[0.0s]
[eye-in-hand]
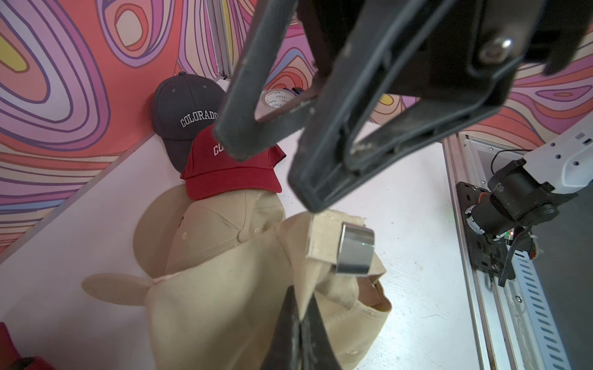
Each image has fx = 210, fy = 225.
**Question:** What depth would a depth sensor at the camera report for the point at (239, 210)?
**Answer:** Roughly 293 mm

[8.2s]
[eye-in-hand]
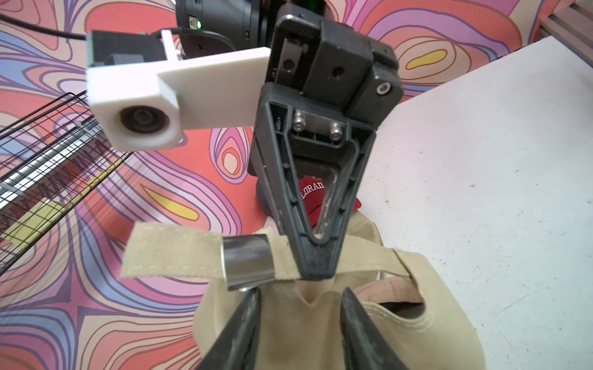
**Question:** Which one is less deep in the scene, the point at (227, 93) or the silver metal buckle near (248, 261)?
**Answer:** The silver metal buckle near (248, 261)

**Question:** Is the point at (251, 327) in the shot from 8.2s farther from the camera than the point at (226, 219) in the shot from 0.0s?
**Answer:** No

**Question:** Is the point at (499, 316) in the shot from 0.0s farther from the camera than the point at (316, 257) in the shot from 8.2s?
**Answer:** Yes

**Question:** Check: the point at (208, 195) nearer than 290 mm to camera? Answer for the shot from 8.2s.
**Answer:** No

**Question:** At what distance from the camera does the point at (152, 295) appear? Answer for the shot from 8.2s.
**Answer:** Roughly 445 mm

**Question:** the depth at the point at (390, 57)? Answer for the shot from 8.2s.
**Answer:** Roughly 107 mm

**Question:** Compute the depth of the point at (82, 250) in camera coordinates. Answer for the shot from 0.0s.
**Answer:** Roughly 332 mm

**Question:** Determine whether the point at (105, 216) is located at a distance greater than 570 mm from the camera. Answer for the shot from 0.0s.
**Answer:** No

